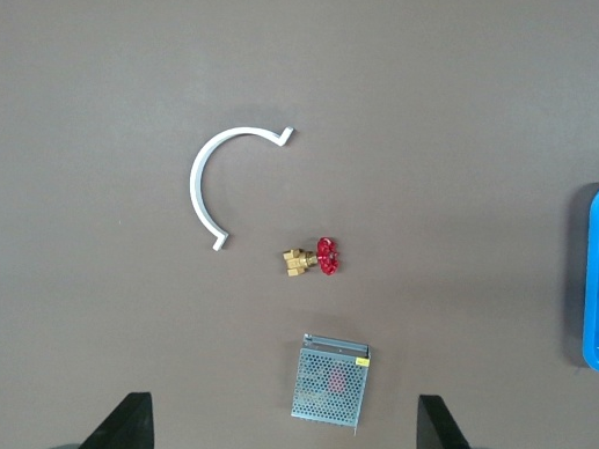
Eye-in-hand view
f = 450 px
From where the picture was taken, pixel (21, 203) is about 68.7 cm away.
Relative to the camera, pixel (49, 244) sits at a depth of 69.2 cm.
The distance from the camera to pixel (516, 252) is 61.6 cm.
